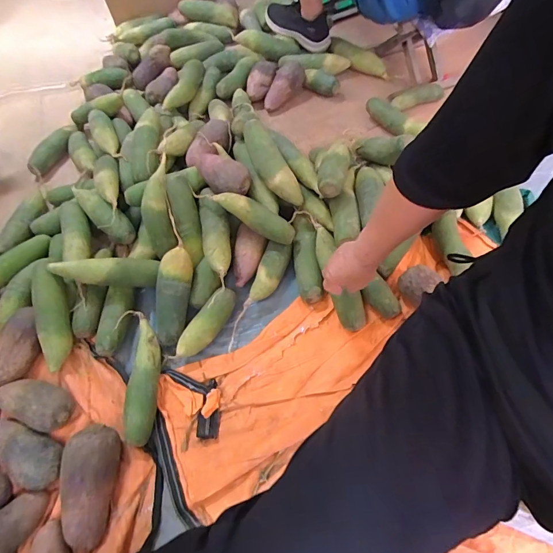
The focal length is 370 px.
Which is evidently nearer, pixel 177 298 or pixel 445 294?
pixel 445 294

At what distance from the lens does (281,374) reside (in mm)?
683

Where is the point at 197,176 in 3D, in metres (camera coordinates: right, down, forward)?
(-0.176, -0.223, 0.815)

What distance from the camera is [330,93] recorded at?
1.105m

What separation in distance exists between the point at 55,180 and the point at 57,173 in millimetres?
21

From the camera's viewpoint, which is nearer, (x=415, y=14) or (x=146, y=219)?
(x=146, y=219)

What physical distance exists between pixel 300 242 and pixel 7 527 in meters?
0.659

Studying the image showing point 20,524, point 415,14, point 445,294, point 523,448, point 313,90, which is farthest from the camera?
point 313,90

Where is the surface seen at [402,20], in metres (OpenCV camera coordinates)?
(0.308, -0.625, 0.893)

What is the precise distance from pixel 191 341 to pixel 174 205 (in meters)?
0.277

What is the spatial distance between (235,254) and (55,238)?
1.386 ft

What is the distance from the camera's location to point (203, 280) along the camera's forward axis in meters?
0.752

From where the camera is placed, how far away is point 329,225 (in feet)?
2.483

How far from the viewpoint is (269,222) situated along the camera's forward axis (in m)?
0.744

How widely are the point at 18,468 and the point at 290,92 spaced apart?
1.064 metres

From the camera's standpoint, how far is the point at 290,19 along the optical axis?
1.160m

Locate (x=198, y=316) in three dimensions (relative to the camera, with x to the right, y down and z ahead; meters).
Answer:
(-0.148, 0.076, 0.694)

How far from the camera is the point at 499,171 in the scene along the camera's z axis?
294 millimetres

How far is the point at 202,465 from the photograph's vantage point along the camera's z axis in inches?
23.70

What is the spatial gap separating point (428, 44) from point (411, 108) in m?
0.158

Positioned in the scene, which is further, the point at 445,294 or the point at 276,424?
the point at 276,424

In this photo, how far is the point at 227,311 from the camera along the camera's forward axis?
727 millimetres

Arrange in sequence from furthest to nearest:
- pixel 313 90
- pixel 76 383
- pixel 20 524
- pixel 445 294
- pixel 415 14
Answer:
pixel 313 90 > pixel 415 14 > pixel 76 383 > pixel 20 524 > pixel 445 294
